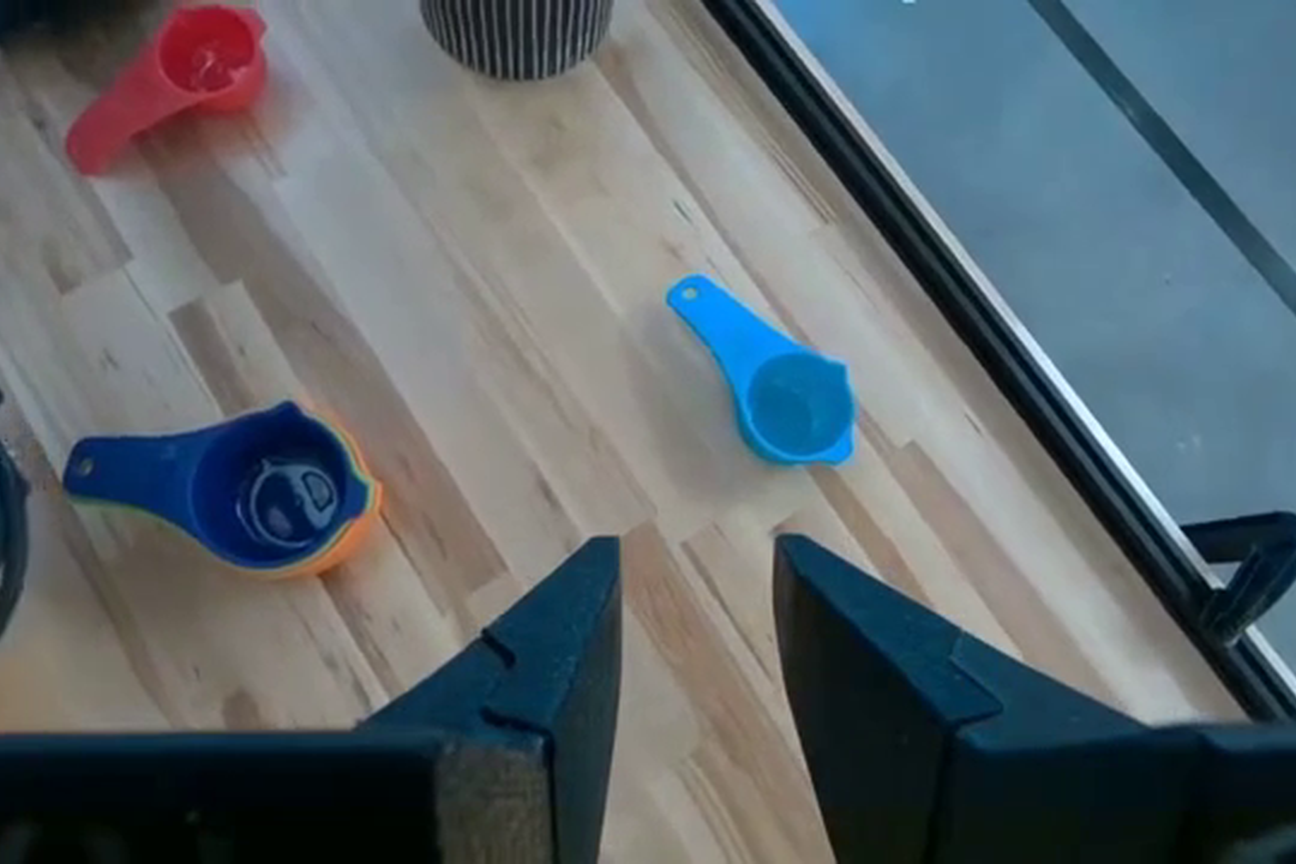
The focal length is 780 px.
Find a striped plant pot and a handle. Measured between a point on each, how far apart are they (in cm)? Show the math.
Striped plant pot: at (519, 39), depth ≈ 47.7 cm
Handle: at (740, 337), depth ≈ 45.2 cm
Difference across the image ≈ 22.9 cm
Depth difference = 47.7 - 45.2 = 2.5 cm
Distance = √(difference across the image² + depth difference²) = √(22.9² + 2.5²) = 23.0 cm
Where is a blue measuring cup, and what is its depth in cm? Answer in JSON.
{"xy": [793, 394], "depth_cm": 45.8}
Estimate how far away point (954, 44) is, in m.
1.69
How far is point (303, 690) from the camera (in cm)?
40.5
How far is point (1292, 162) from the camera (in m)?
1.71
